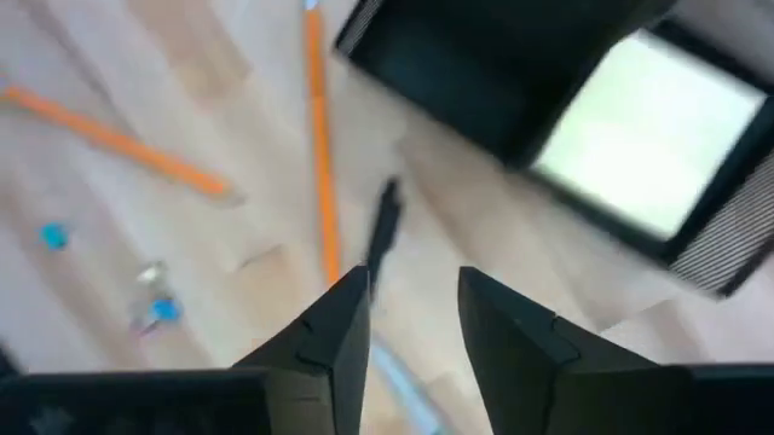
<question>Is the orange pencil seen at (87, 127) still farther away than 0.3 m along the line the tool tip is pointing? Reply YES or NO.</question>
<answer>NO.</answer>
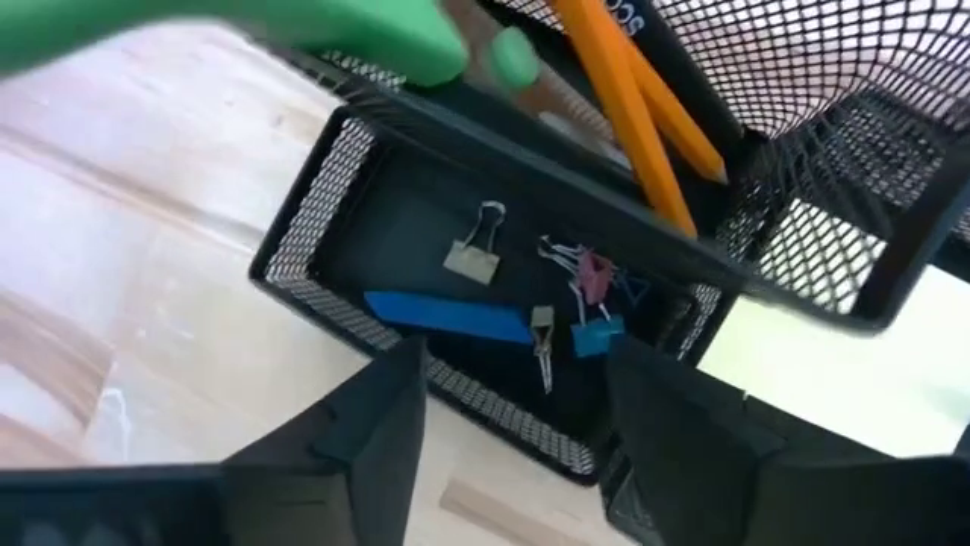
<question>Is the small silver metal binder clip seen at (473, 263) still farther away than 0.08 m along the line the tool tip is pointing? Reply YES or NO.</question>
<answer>NO.</answer>
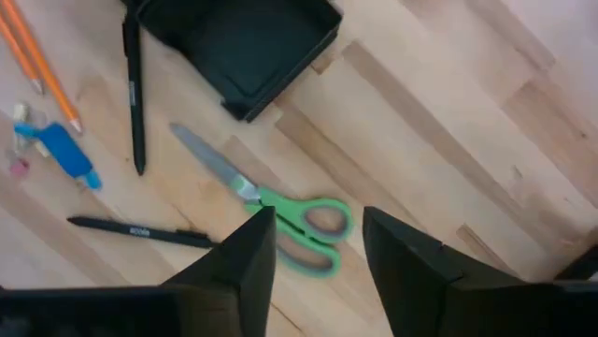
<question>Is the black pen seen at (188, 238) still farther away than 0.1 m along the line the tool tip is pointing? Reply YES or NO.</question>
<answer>YES.</answer>
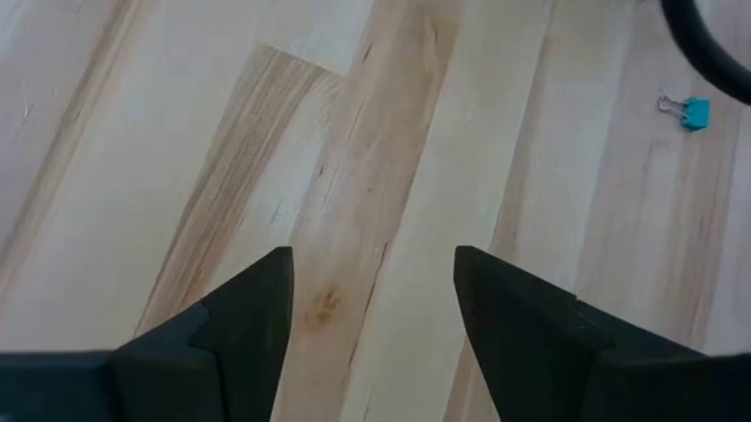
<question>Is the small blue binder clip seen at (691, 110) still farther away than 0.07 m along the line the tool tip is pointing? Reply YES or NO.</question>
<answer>YES.</answer>
